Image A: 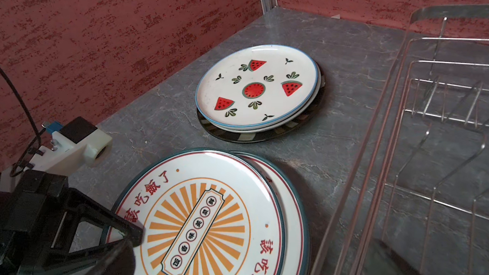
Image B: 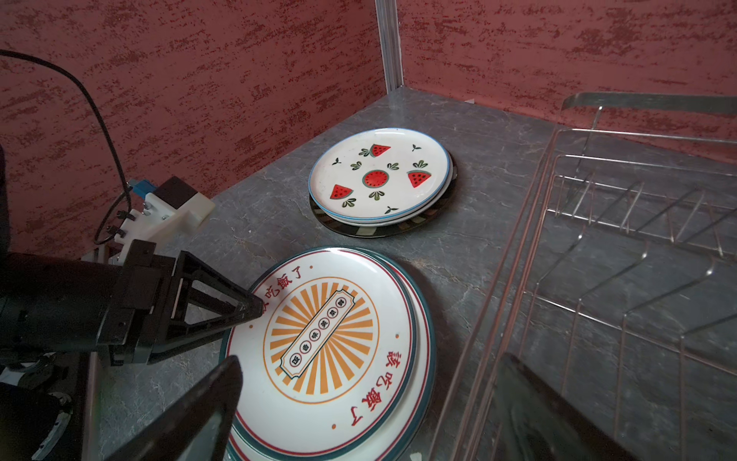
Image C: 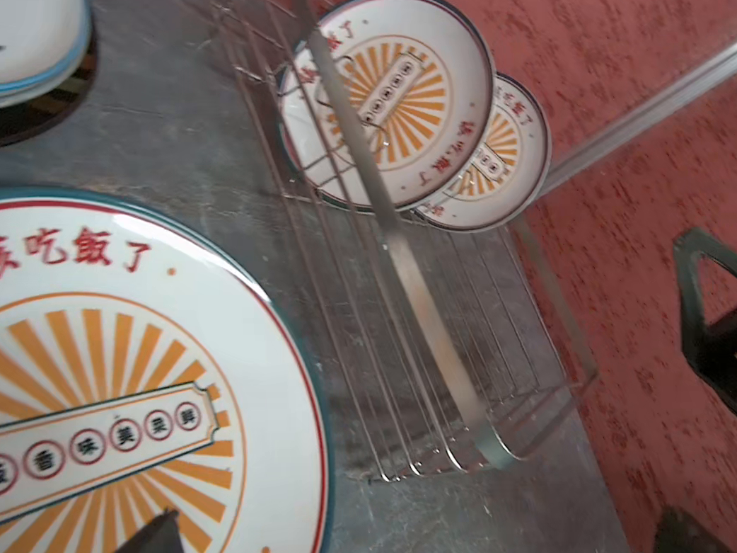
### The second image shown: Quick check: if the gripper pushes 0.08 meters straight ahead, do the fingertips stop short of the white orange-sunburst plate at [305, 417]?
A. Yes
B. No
B.

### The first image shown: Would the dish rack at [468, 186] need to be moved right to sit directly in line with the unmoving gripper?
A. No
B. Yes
A.

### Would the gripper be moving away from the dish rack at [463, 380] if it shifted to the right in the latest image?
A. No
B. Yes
A.

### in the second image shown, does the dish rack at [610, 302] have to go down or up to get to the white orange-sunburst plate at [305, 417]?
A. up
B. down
B.

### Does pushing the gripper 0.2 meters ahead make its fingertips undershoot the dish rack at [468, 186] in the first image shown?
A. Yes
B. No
B.

